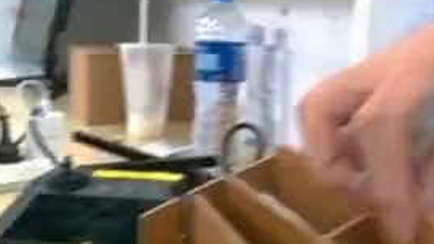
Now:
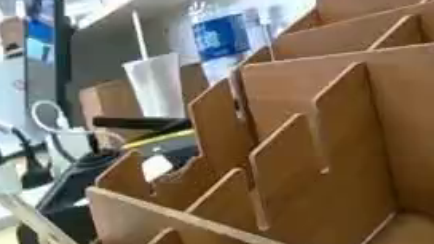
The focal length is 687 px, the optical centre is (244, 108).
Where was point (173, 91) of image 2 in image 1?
[160, 88]
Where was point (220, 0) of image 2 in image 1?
[230, 19]
